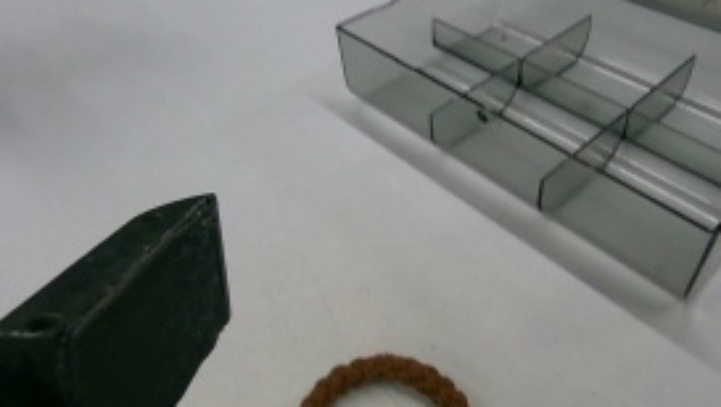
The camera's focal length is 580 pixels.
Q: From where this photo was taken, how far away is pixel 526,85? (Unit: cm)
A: Roughly 26.9 centimetres.
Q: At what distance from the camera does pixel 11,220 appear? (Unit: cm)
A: 26.0 centimetres from the camera.
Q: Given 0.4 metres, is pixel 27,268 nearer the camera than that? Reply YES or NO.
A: YES.
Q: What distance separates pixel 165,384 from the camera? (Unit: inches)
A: I'd estimate 3.1 inches.
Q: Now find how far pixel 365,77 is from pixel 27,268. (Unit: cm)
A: My estimate is 15.5 centimetres.
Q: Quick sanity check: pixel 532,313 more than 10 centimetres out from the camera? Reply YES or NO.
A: YES.
